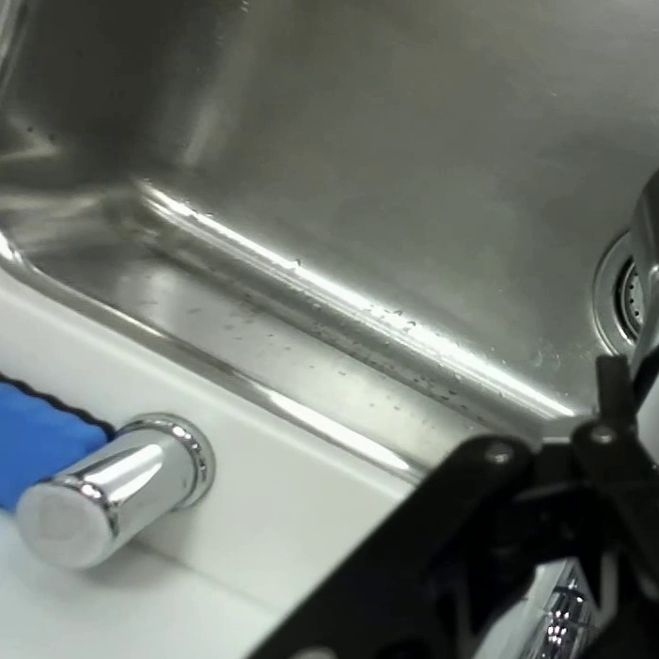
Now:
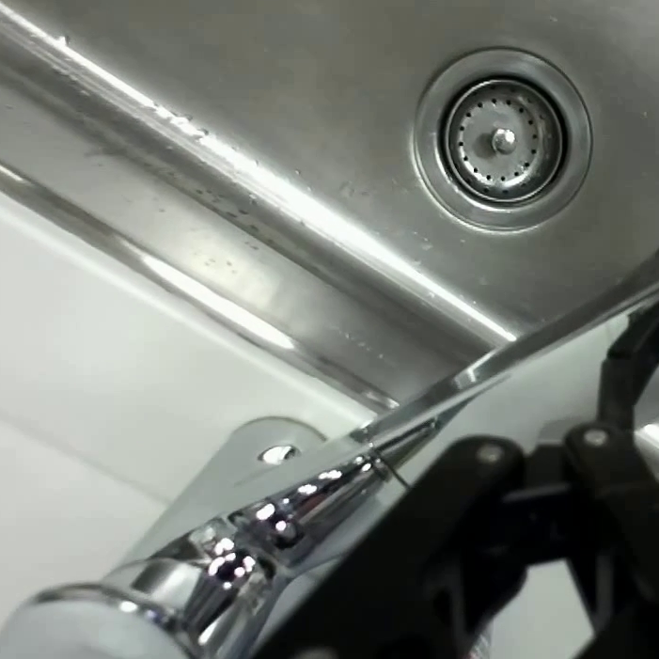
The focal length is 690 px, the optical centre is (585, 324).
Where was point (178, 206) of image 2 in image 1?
[404, 399]
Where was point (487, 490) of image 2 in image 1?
on the gripper
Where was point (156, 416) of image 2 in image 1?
hidden
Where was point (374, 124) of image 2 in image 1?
[556, 297]
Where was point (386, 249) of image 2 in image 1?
[575, 409]
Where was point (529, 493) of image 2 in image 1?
on the gripper
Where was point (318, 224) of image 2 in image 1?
[514, 394]
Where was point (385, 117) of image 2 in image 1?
[566, 289]
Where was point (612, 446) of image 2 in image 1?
on the gripper
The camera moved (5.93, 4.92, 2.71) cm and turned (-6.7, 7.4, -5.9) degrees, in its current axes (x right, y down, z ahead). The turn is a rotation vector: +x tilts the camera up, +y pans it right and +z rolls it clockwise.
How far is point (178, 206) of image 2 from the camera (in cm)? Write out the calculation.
In image 1: (404, 399)
Lens distortion: small
Without the rotation = (404, 399) rotated by (6.7, -7.4, 5.9) degrees = (303, 295)
Shift in x = 303 - 178 = 125 px
Pixels from centre = 303 - 585 = -282 px
Depth = (focal length * move right - pixels from centre * move ahead) / shift = (690 * 5.93 - (-282) * 2.71) / 125 = (4091.7 - (-764.22)) / 125 = 4855.92 / 125 = 38.8 cm
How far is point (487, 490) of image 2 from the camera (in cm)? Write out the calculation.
In image 1: it moves with the camera, so can't triangulate
Depth by eye: about 10.7 cm
